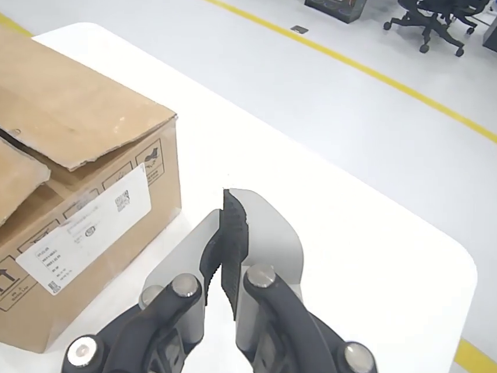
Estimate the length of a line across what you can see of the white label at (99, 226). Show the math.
Actual size ≈ 12.6 cm
Edges: (33, 277), (148, 190)
Apparent size = sqrt((148 - 33)^2 + (277 - 190)^2) = 144 px
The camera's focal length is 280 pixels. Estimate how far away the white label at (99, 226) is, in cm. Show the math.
Depth = focal length * actual size / apparent size = 280 * 12.6 / 144 = 24.5 cm
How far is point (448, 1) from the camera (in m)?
1.99
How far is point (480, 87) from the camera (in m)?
1.93
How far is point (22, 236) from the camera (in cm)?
19.3
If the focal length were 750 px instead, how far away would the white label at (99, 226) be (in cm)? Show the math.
Depth = focal length * actual size / apparent size = 750 * 12.6 / 144 = 65.6 cm
